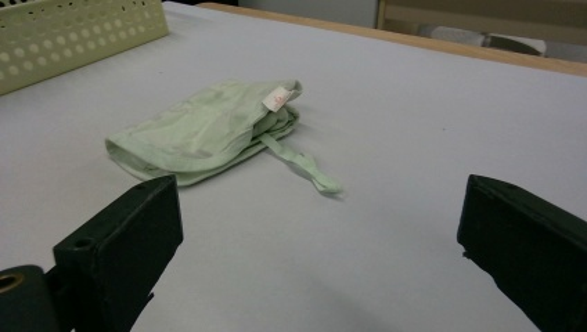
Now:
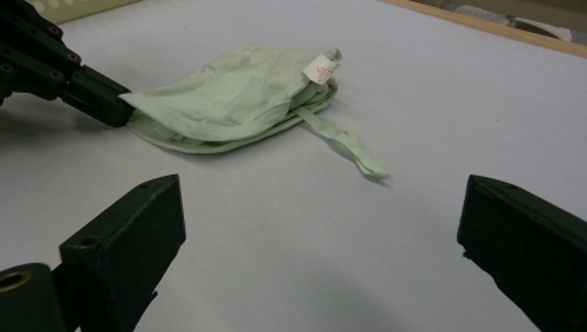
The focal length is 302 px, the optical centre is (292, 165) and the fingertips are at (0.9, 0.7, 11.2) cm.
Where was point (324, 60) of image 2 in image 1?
[281, 90]
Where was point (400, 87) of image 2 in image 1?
[360, 109]
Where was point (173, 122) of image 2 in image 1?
[152, 157]
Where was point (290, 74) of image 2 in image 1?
[252, 104]
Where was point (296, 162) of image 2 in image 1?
[258, 185]
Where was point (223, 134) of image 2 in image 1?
[195, 165]
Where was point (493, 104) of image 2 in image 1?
[445, 117]
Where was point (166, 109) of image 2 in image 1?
[147, 146]
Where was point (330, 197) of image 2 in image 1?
[286, 214]
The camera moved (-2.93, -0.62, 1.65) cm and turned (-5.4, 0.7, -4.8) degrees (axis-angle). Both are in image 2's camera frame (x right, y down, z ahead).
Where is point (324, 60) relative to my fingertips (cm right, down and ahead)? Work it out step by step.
Match in image 1: (281, 90)
Lens distortion: small
Without the rotation = (281, 90) rotated by (5.4, -0.7, 4.8) degrees = (285, 58)
Disparity in x = 285 − 324 = -39 px
Pixels from centre = 285 − 292 = -7 px
Depth = (focal length × move right − pixels from centre × move ahead) / disparity = (302 × (-2.93) − (-7) × 1.65) / (-39) = (-884.86 − (-11.55)) / (-39) = -873.31 / (-39) = 22.4 cm
Right of the camera = (x − centre x) × depth / focal length = (324 − 292) × 22.4 / 302 = 2.4 cm
Down from the camera = (y − centre y) × depth / focal length = (60 − 165) × 22.4 / 302 = -7.8 cm
Offset = (right, down, depth) − fingertips = (2.4, -7.8, 22.4) − (0.9, 0.7, 11.2) = (1.5, -8.5, 11.2) cm
Would closing now pinch that exact spot? no
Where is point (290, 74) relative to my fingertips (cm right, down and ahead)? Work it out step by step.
Match in image 1: (252, 104)
Lens distortion: small
Without the rotation = (252, 104) rotated by (5.4, -0.7, 4.8) degrees = (254, 70)
Disparity in x = 254 − 290 = -36 px
Pixels from centre = 254 − 292 = -38 px
Depth = (focal length × move right − pixels from centre × move ahead) / disparity = (302 × (-2.93) − (-38) × 1.65) / (-36) = (-884.86 − (-62.7)) / (-36) = -822.16 / (-36) = 22.8 cm
Right of the camera = (x − centre x) × depth / focal length = (290 − 292) × 22.8 / 302 = -0.2 cm
Down from the camera = (y − centre y) × depth / focal length = (74 − 165) × 22.8 / 302 = -6.9 cm
Offset = (right, down, depth) − fingertips = (-0.2, -6.9, 22.8) − (0.9, 0.7, 11.2) = (-1.1, -7.6, 11.6) cm
Would closing now pinch that exact spot? no
